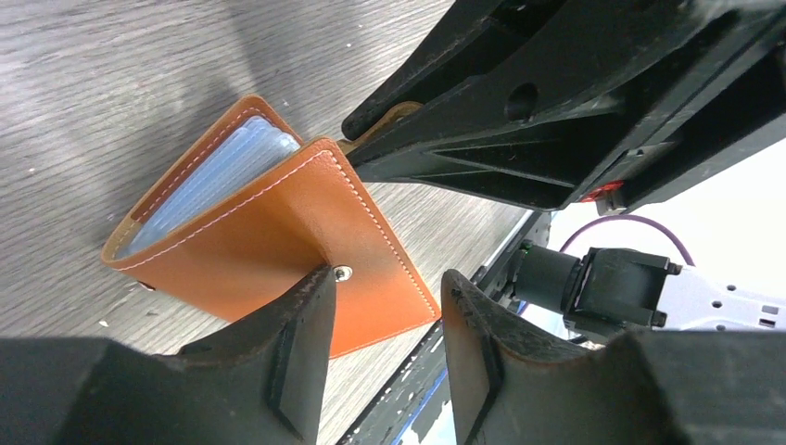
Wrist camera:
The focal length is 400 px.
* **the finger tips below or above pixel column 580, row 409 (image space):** above
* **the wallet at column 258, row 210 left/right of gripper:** left
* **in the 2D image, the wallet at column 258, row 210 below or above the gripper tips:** above
